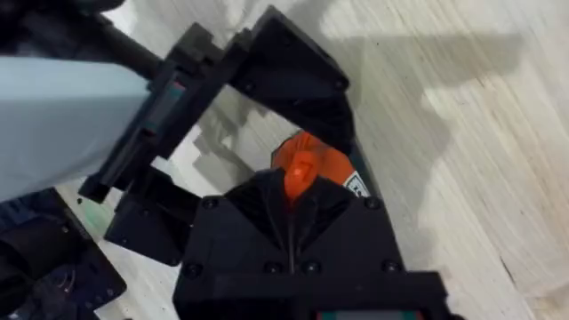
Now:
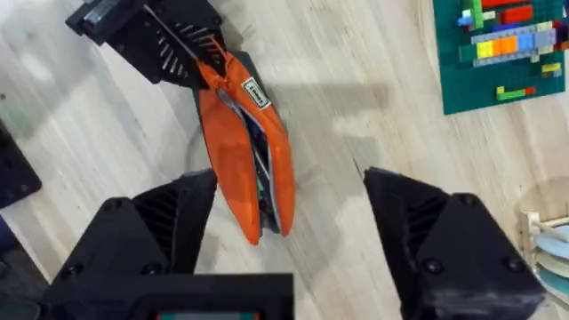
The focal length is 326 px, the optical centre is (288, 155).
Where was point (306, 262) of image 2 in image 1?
out of view
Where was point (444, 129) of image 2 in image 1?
out of view
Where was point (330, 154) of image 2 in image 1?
[463, 251]
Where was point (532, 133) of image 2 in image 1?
out of view
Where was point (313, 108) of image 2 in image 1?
[434, 192]
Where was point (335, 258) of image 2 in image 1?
out of view
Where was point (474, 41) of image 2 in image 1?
out of view
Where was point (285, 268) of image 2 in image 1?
out of view
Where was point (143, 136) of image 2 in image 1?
hidden
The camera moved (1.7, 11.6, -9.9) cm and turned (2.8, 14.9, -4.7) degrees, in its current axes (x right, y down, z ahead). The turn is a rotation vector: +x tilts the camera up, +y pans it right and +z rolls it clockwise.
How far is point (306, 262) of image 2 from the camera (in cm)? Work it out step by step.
Match in image 1: out of view, so can't triangulate
Depth by eye ~ 45.4 cm
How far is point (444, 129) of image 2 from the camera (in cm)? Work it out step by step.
Match in image 1: out of view, so can't triangulate
Depth by eye ~ 42.7 cm
